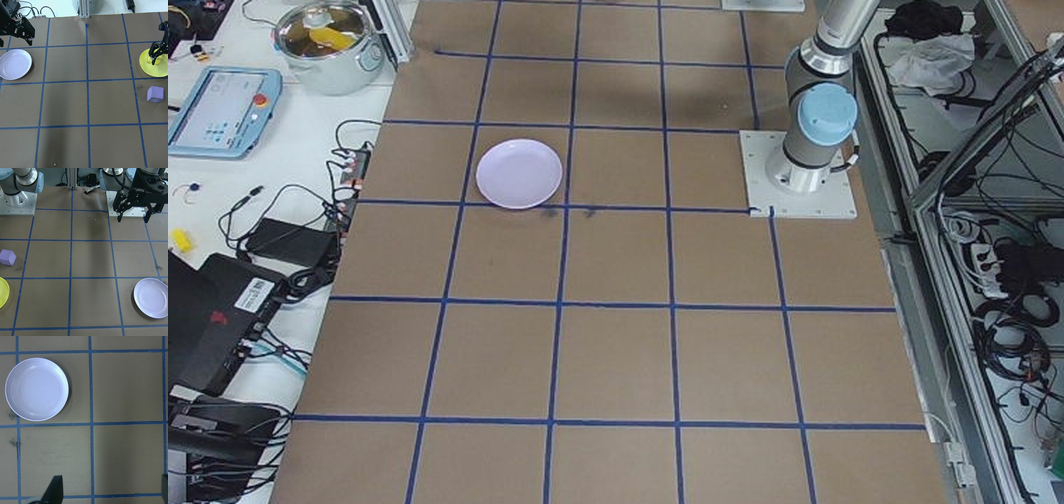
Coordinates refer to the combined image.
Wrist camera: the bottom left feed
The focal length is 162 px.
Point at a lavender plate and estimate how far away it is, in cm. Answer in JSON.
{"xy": [37, 389], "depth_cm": 52.7}
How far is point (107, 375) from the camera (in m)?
0.532
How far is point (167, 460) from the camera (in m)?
0.532
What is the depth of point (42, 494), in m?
0.528
